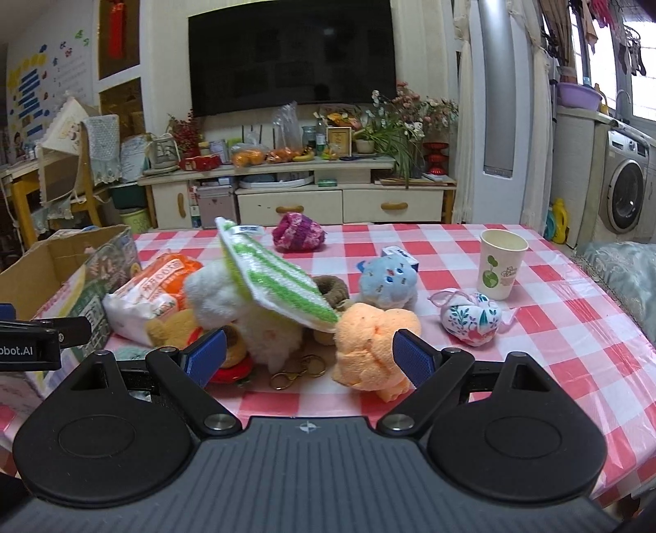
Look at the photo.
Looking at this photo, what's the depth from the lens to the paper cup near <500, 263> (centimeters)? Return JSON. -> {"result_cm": 31}
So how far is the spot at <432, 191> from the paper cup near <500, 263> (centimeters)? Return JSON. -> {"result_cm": 113}
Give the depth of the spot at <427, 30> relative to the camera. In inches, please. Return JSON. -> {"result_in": 48}
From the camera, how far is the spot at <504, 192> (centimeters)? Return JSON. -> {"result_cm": 116}
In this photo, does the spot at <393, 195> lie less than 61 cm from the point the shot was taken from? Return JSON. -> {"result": false}
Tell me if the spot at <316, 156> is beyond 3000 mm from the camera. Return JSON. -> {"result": false}
